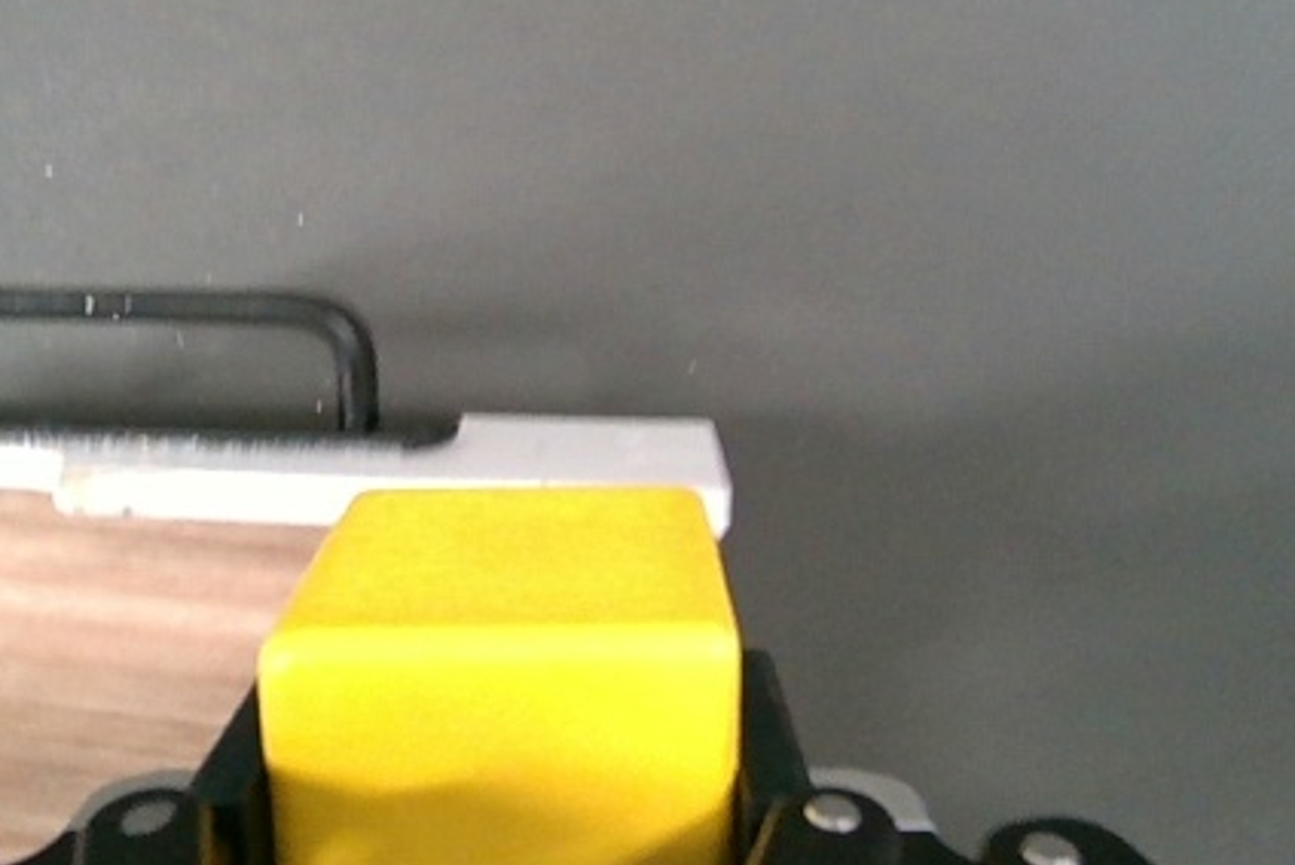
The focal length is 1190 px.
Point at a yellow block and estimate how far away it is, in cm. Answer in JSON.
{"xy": [499, 670], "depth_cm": 11.6}
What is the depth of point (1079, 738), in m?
0.432
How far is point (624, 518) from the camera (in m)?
0.147
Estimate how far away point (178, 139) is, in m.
0.420
